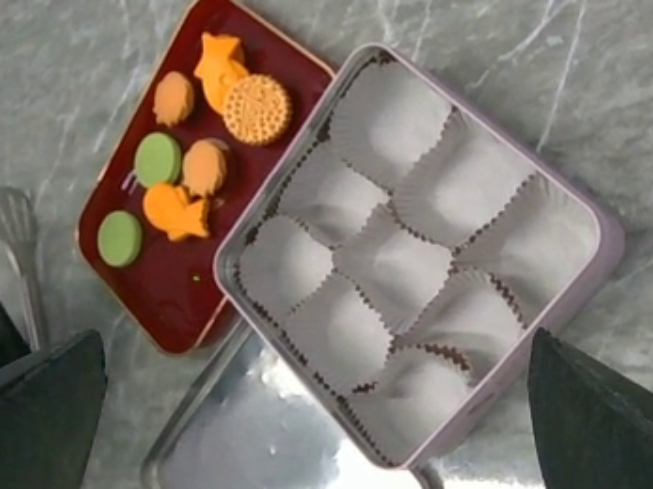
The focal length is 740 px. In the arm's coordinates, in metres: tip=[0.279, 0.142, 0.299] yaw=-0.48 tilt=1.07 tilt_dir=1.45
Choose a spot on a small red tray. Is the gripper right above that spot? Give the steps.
Small red tray: at (170, 292)
Where the gripper would land: (637, 334)
Offset right in the image: about -0.337 m
Offset up in the image: about 0.031 m
Image right, in the arm's axes = (cos(yaw), sin(yaw)) = (cos(-0.48), sin(-0.48)) = (0.887, -0.462)
Image up, in the arm's axes = (-sin(yaw), cos(yaw)) = (0.462, 0.887)
Move = offset right * image right + offset up * image up = -0.337 * (0.887, -0.462) + 0.031 * (0.462, 0.887) = (-0.285, 0.183) m
Goal = tip + move = (0.279, 0.142) + (-0.285, 0.183) = (-0.006, 0.325) m
Length of the move = sqrt((-0.285)^2 + 0.183^2) = 0.339 m
Lined up (within 0.02 m)? 0.339 >= 0.02, so no
